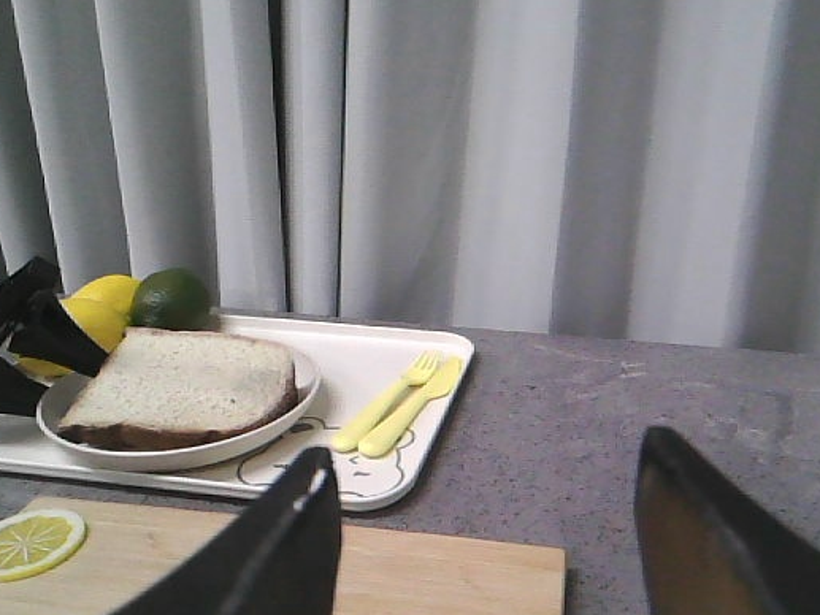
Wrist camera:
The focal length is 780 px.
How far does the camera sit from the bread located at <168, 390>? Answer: I'd estimate 553 mm.
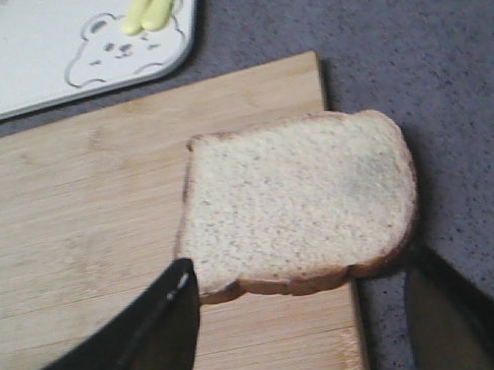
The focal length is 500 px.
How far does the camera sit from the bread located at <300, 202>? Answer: I'd estimate 281 mm.
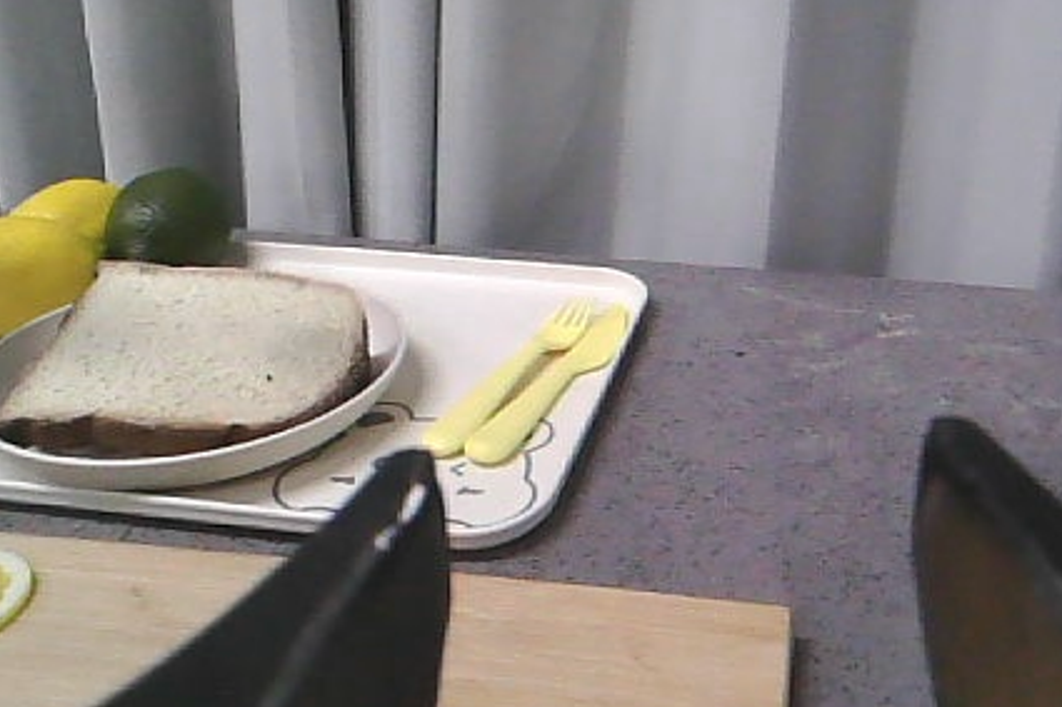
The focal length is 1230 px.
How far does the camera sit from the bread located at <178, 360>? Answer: I'd estimate 553 mm.
